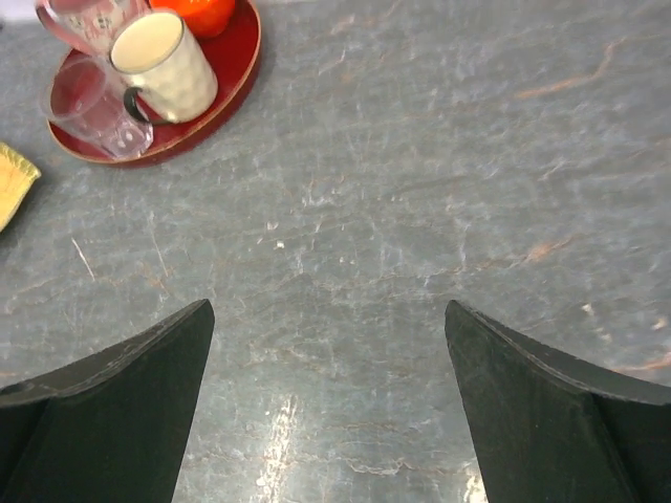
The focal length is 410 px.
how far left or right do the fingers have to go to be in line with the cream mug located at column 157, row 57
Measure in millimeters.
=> left: 180 millimeters
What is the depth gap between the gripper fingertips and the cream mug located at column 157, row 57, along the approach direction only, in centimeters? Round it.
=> 35 centimeters
